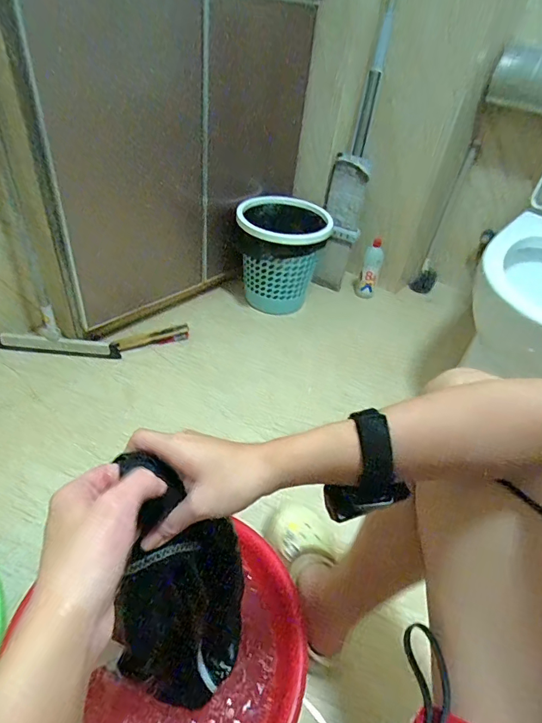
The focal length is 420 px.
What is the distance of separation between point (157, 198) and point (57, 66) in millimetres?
333

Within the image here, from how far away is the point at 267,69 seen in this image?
113.9 centimetres

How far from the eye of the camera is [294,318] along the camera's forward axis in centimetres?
126.1

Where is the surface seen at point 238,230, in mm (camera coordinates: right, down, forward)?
(-88, -351, 1122)

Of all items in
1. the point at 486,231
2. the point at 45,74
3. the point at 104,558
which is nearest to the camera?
the point at 104,558

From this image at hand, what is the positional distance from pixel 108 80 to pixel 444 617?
3.638 feet

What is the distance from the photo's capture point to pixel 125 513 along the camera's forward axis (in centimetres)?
24.2

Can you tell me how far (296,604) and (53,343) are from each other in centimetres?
81.7

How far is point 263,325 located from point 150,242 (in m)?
0.398

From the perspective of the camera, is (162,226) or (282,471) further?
(162,226)

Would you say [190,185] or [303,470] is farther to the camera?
[190,185]

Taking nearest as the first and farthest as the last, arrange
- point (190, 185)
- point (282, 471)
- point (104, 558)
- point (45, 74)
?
point (104, 558), point (282, 471), point (45, 74), point (190, 185)

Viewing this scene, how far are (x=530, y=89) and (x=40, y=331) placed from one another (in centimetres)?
130.9

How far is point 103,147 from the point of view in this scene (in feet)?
3.354

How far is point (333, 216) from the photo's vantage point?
4.112 feet

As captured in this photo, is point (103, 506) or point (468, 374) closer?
point (103, 506)

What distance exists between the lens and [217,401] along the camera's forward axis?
0.991 meters

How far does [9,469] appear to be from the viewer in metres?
0.819

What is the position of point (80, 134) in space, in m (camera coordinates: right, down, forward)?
(-0.452, -0.540, 0.997)

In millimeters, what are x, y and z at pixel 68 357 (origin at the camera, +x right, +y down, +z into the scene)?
(-506, -10, 1047)

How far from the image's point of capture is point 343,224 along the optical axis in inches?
49.69

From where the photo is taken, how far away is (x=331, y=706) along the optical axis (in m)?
0.600

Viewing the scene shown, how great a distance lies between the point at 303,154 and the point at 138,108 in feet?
1.604
